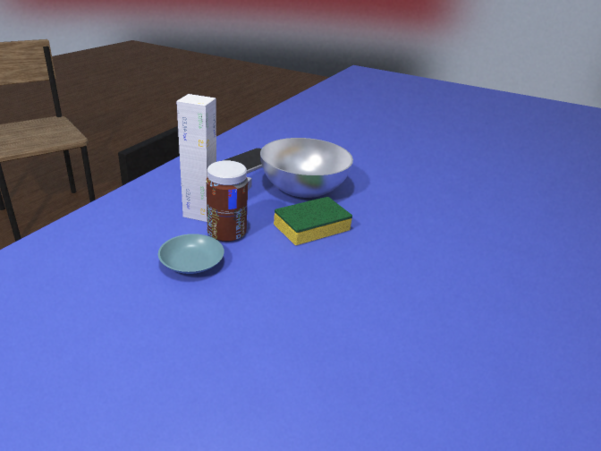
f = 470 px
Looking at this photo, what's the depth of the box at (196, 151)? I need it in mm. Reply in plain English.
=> 724 millimeters from the camera.
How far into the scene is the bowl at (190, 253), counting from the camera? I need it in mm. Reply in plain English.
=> I'd estimate 701 millimeters.
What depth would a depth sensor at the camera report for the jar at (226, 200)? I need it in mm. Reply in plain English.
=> Maybe 697 millimeters.
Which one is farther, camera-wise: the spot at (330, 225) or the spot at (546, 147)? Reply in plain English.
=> The spot at (546, 147) is deeper.
